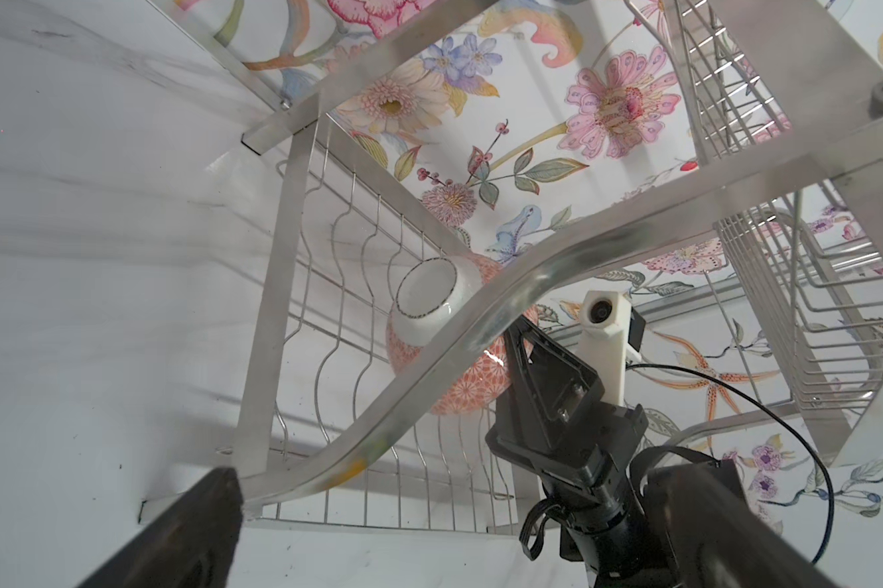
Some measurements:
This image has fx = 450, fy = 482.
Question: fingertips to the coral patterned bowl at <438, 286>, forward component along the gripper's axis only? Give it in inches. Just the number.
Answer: 7.3

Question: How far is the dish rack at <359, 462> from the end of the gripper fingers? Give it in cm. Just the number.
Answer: 10.5

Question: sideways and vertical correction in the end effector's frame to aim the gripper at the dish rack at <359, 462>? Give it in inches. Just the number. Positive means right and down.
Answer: (-1.6, 2.8)

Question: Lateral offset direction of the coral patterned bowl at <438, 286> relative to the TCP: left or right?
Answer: left

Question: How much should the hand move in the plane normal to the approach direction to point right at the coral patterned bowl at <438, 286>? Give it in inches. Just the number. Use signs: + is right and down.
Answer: (-0.5, 2.7)

